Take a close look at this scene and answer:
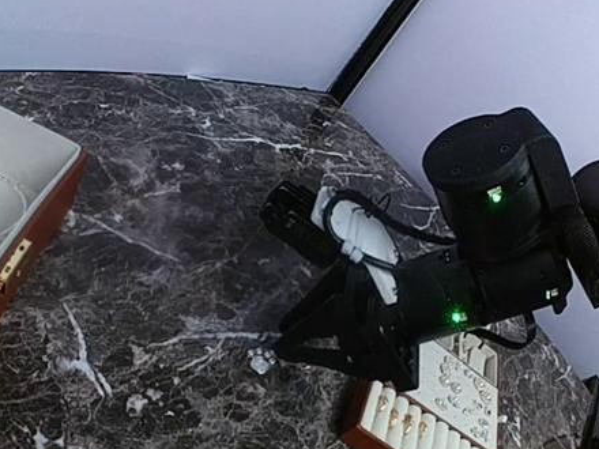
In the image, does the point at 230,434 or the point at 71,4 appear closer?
the point at 230,434

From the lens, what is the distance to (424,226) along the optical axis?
669 mm

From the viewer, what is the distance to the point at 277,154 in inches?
22.74

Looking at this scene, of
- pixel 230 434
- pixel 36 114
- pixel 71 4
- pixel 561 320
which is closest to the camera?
pixel 230 434

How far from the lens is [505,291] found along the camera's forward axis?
25.5 centimetres

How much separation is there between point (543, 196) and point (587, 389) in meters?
0.59

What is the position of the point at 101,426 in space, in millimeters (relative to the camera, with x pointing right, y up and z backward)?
(-116, -117, -238)

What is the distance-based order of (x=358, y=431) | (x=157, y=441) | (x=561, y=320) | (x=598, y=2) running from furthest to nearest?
(x=561, y=320) > (x=598, y=2) > (x=358, y=431) > (x=157, y=441)

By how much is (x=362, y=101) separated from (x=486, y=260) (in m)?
0.72

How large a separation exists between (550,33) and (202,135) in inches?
23.29

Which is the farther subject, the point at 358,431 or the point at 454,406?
the point at 454,406

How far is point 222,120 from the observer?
569 mm

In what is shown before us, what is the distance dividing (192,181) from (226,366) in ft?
0.66

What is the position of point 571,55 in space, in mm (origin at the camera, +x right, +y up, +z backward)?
(445, 282, -646)

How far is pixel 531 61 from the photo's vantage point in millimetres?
691

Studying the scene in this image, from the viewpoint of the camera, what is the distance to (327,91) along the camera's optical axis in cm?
91.5

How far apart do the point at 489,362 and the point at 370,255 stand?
29.7 centimetres

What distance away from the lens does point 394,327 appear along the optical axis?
0.28 meters

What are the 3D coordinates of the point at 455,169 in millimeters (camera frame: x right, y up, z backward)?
(77, 28, -222)

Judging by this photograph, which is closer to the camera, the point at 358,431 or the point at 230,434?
the point at 230,434

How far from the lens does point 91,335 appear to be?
0.28m

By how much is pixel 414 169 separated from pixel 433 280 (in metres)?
0.61

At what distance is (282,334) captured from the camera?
35.2 cm
